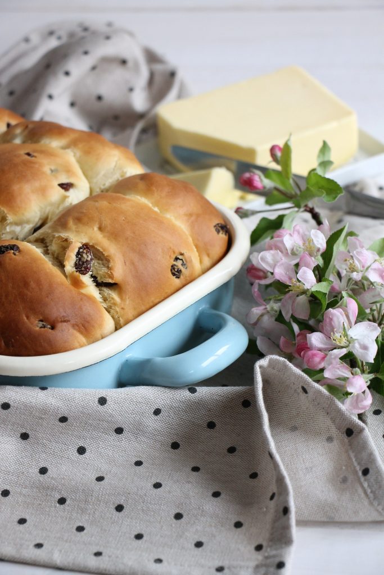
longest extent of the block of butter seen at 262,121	5.1 inches
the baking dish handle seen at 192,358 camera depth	19.0 inches
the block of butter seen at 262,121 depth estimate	28.7 inches
